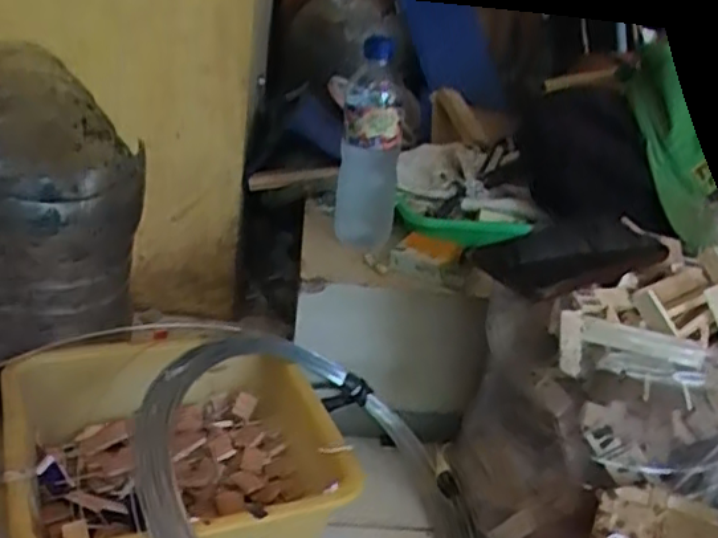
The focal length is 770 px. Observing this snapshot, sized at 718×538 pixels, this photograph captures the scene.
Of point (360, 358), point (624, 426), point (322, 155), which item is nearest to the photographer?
point (624, 426)

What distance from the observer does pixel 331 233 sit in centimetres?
90.9

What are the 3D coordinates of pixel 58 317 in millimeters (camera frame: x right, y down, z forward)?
(-284, 46, 725)

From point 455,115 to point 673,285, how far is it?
568 millimetres

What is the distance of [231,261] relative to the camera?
1.051 m

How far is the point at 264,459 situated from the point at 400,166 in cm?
47.3

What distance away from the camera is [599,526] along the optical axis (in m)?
0.542

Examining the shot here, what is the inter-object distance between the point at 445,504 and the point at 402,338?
0.612 ft

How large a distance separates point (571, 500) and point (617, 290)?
0.589ft

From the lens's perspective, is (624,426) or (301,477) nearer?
(624,426)

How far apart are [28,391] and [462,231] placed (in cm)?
48.1

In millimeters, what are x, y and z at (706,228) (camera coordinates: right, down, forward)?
(409, -48, 901)

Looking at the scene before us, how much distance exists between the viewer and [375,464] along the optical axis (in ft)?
2.743

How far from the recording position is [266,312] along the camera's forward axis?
115.9 cm

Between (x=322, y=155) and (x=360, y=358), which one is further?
(x=322, y=155)

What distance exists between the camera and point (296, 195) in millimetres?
1074

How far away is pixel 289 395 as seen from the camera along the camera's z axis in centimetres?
78.8

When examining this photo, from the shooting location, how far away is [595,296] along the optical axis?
0.619 m

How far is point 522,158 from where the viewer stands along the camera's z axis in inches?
37.92

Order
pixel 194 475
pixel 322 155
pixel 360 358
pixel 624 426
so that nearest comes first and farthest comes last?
pixel 624 426 < pixel 194 475 < pixel 360 358 < pixel 322 155

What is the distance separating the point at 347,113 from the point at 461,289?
8.99 inches

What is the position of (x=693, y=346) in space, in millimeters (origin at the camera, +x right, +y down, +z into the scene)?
(255, 59, 585)

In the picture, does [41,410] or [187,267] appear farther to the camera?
[187,267]
